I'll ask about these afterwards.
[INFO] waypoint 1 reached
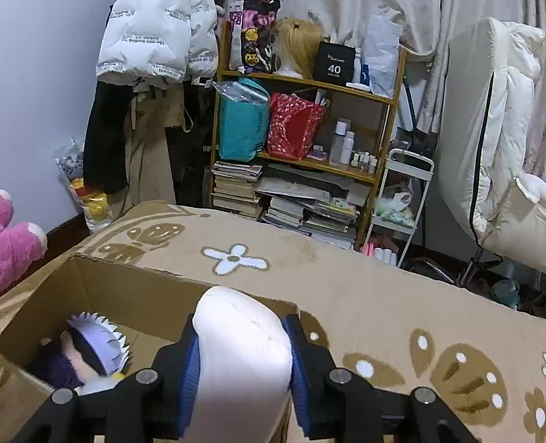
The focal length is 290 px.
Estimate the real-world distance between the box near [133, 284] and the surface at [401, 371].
34.9 cm
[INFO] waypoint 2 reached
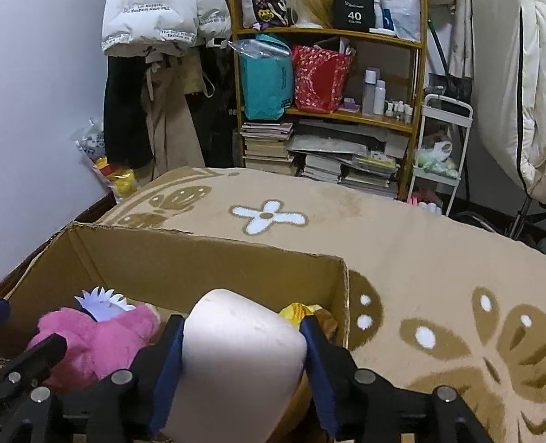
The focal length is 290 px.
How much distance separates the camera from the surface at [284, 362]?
Roughly 9.5 cm.
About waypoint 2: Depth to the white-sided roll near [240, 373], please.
Maybe 9.3 cm.
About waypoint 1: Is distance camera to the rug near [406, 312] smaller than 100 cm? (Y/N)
Y
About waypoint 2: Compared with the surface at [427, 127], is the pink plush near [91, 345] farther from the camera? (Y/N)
N
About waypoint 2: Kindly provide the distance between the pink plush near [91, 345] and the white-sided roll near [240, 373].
It comes to 13.3 cm.
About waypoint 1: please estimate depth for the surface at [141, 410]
That's 5.3 cm.
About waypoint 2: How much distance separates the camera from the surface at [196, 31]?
Depth: 74.0 cm.
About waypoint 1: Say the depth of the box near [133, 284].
The box near [133, 284] sits about 26.2 cm away.
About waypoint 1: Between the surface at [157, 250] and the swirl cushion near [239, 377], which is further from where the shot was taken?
The more distant is the surface at [157, 250].
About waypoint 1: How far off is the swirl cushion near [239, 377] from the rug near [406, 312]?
Somewhere around 42.3 cm.
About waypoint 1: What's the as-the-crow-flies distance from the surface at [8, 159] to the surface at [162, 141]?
Just about 65.0 cm.
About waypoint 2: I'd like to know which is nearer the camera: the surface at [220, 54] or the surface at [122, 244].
The surface at [122, 244] is the nearer one.
